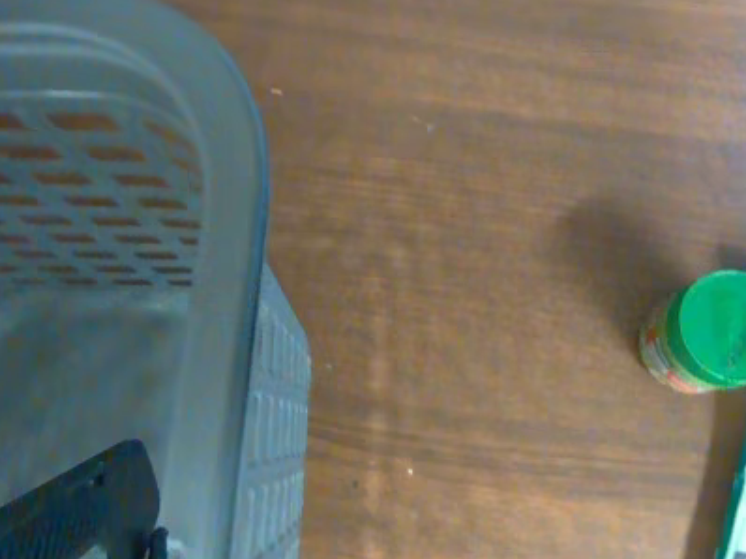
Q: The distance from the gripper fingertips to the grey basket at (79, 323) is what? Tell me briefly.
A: About 0.411 m.
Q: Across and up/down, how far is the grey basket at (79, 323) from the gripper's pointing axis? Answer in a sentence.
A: Shift 0.260 m to the left and 0.151 m down.
